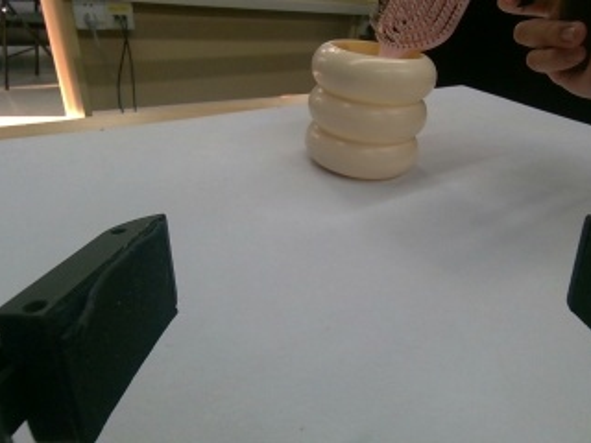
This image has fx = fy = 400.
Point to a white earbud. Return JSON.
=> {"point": null}
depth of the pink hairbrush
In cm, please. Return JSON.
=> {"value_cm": 31.1}
